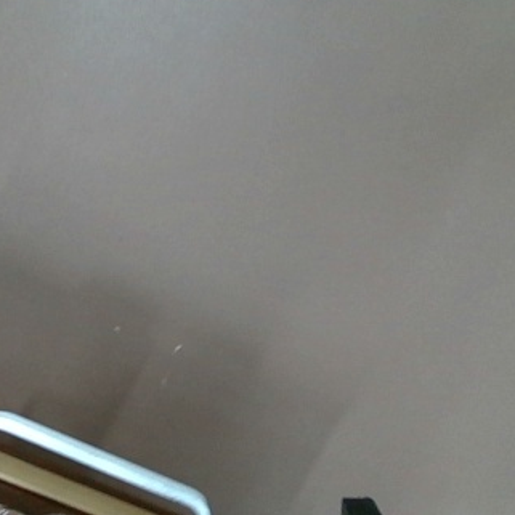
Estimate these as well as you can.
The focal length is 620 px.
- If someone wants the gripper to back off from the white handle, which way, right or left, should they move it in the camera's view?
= right
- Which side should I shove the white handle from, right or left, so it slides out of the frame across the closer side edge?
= right
